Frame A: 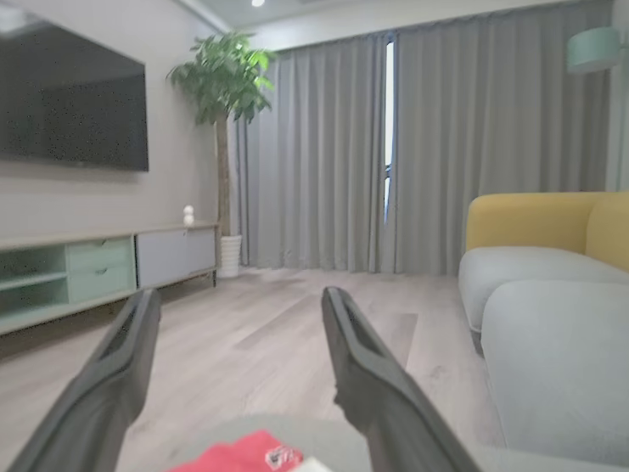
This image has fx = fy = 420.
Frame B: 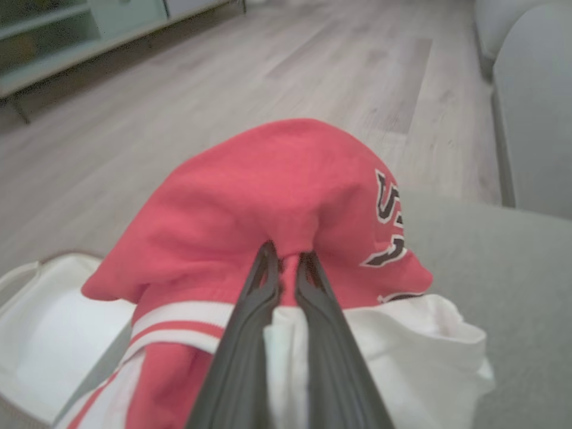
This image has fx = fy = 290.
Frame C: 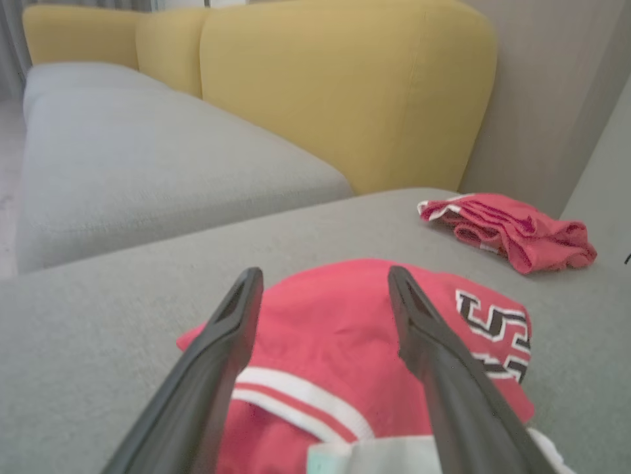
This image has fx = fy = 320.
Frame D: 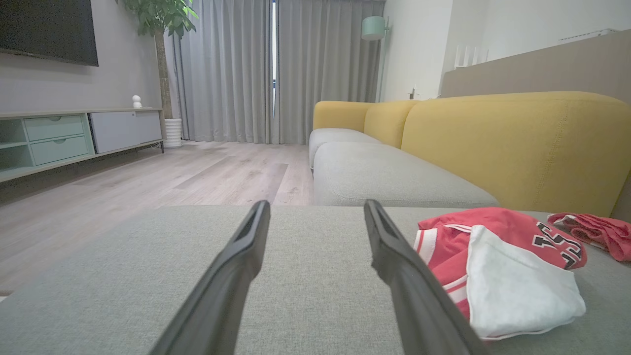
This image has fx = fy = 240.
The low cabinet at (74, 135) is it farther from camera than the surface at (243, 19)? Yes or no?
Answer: No.
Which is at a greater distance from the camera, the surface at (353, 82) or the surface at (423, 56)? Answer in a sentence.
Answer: For the surface at (353, 82) versus the surface at (423, 56), the deeper object is the surface at (353, 82).
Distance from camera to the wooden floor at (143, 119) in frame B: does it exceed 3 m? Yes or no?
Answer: No.
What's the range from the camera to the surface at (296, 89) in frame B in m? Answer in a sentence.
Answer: Looking through the camera, the surface at (296, 89) in frame B is about 1.34 m away.
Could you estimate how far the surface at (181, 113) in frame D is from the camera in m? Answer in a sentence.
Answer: The surface at (181, 113) in frame D has a depth from the camera of 3.56 m.
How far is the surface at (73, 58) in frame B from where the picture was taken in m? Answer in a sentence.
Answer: From the lens, the surface at (73, 58) in frame B is about 1.32 m away.
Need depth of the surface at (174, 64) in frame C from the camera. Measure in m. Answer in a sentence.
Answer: The surface at (174, 64) in frame C is at a depth of 1.54 m.
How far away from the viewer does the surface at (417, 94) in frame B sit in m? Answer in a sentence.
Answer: Along the camera's viewing axis, the surface at (417, 94) in frame B is 1.26 m out.
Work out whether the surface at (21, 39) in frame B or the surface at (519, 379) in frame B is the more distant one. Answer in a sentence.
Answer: Of the surface at (21, 39) in frame B and the surface at (519, 379) in frame B, the one farther from the camera is the surface at (21, 39) in frame B.
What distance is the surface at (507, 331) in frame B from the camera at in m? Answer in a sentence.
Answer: The surface at (507, 331) in frame B has a depth from the camera of 0.18 m.
